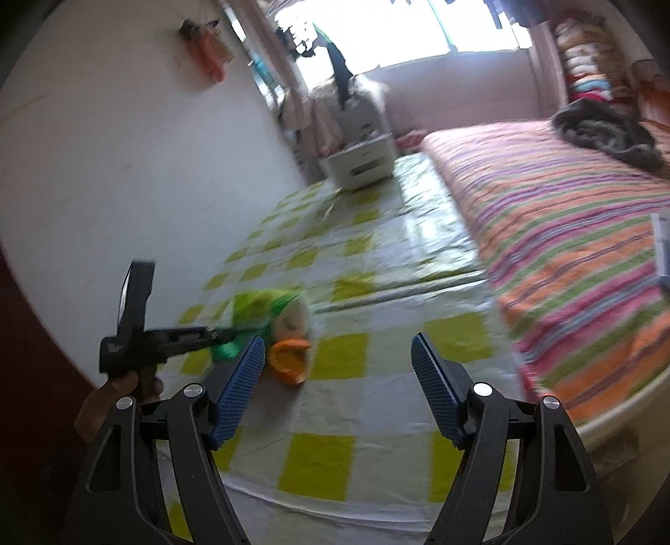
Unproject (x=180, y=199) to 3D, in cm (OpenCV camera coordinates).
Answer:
(-51.3, -24.7, 71.3)

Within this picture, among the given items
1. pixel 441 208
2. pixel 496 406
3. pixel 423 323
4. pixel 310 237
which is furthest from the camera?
pixel 310 237

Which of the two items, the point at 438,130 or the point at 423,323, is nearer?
the point at 423,323

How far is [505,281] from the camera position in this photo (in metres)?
0.26

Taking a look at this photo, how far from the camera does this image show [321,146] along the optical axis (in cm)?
155.7

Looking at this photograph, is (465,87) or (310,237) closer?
(310,237)

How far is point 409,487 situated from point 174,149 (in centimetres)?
101.3

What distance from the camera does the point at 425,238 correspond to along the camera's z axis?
35.7cm

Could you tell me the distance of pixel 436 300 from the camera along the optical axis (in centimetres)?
25.1

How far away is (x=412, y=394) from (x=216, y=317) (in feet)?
1.11

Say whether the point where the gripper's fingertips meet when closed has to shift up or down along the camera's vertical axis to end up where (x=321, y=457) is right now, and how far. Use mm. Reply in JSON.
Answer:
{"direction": "down", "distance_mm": 100}

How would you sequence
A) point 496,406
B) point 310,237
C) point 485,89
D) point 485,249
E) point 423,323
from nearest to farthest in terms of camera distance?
point 496,406 < point 423,323 < point 485,249 < point 310,237 < point 485,89

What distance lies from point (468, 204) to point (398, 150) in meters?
1.82

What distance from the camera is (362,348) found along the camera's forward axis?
23.9 centimetres

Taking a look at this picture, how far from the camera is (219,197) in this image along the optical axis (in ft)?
2.91

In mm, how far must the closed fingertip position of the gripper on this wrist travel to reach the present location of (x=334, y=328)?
148

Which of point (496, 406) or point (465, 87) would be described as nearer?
point (496, 406)

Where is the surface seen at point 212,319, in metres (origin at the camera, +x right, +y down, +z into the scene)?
(-0.210, 0.075, 0.397)

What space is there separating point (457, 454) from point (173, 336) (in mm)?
250

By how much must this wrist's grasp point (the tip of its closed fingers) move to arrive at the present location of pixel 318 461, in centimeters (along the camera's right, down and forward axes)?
(-1.5, 10.3, 2.7)

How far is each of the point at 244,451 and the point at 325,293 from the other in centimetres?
21.9

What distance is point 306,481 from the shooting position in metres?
0.14

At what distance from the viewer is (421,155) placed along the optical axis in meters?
0.78

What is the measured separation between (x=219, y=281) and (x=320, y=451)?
45.1 centimetres

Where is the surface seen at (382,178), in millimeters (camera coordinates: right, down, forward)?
(131, -272, 687)

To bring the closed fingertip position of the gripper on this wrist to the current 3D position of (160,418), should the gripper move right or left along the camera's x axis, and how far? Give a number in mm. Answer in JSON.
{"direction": "left", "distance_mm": 59}

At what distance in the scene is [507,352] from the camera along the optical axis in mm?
168
